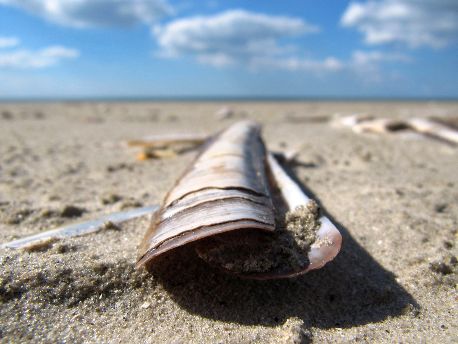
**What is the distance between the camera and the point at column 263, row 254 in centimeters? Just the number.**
6.0

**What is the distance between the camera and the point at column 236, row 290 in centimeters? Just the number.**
6.2

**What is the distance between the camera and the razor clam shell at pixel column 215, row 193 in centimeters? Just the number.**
6.6

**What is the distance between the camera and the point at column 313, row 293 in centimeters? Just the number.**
6.3

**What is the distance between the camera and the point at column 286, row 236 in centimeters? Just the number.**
6.3

